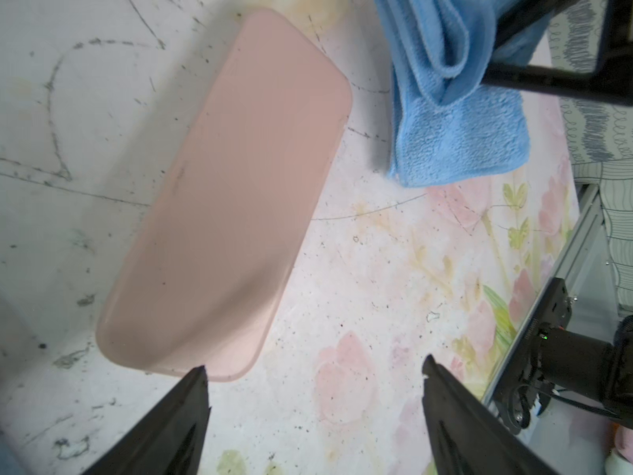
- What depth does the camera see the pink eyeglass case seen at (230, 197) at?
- ~12.0 cm
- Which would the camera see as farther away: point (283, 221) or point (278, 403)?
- Point (278, 403)
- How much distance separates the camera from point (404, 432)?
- ~23.5 cm
